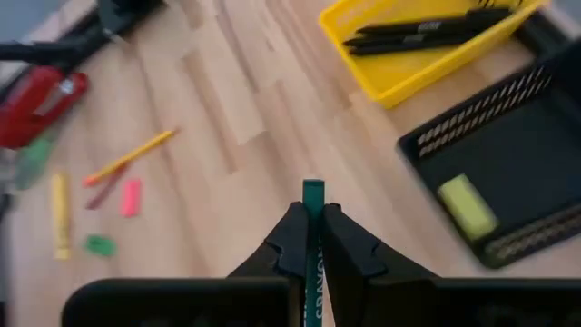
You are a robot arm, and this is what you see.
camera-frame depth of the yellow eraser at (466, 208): 24 centimeters.
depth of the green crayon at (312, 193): 10 centimeters.
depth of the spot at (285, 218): 9 centimeters.
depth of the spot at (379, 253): 7 centimeters.
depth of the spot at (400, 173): 28 centimeters.
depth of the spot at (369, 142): 30 centimeters.
